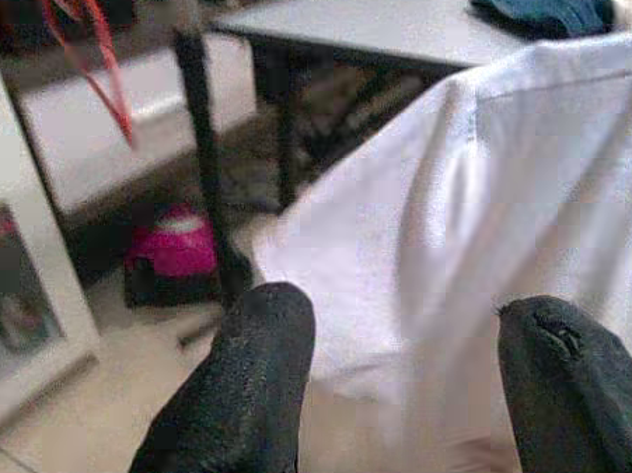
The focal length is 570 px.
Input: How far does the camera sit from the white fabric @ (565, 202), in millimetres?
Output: 270 mm
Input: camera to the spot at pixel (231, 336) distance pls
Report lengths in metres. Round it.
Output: 0.08 m
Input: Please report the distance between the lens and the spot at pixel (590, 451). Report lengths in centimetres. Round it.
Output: 6 cm
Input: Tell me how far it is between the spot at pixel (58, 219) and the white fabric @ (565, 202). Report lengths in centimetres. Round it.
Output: 99 cm
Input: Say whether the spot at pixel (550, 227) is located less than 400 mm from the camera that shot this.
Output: yes
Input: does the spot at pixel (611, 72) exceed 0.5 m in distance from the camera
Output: no
